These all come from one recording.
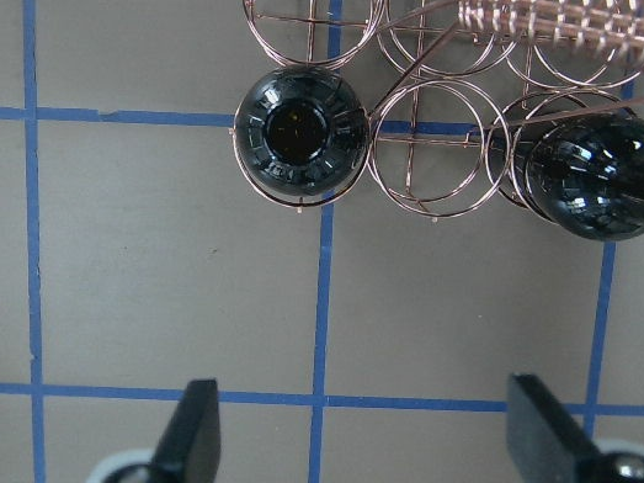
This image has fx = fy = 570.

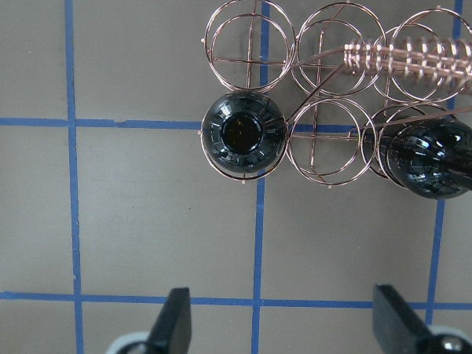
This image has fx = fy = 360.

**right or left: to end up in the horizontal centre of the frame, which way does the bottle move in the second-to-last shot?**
Left

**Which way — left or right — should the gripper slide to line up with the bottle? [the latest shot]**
Right

